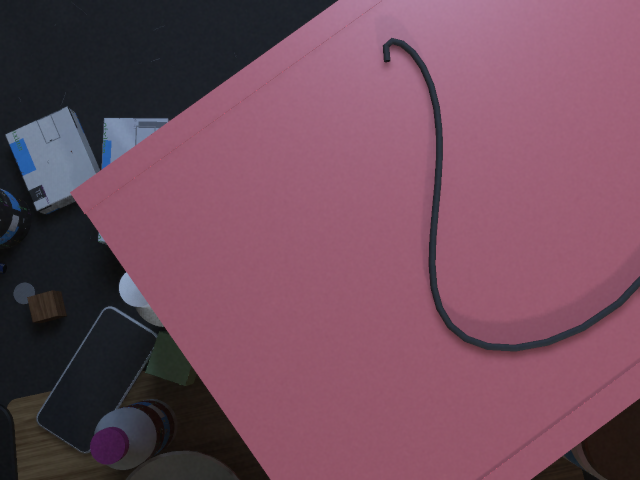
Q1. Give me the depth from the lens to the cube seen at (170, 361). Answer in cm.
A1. around 80.2 cm

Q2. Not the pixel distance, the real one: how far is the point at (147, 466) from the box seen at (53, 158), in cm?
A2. around 32.9 cm

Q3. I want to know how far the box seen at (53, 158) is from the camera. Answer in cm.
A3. around 84.5 cm

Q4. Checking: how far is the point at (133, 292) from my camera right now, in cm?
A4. around 62.2 cm

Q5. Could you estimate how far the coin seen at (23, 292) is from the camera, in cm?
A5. around 85.8 cm

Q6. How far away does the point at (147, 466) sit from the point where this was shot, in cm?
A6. around 78.8 cm

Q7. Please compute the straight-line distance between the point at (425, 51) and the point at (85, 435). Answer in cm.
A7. around 58.0 cm

